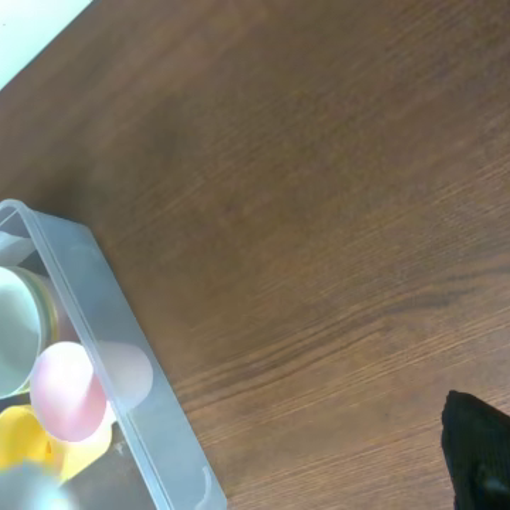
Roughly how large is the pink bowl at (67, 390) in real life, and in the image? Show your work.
True size ≈ 7.4 cm
Edges: (46, 349), (86, 438)
Size in the image = √((86 − 46)² + (438 − 349)²) = 98 px
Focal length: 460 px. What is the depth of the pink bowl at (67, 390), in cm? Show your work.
Distance = focal length × true size ÷ size in the image = 460 × 7.4 ÷ 98 = 34.7 cm
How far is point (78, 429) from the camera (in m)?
0.341
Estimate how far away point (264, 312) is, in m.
0.381
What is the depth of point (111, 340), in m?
0.372
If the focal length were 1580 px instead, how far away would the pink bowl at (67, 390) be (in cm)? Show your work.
Distance = focal length × true size ÷ size in the image = 1580 × 7.4 ÷ 98 = 119.3 cm
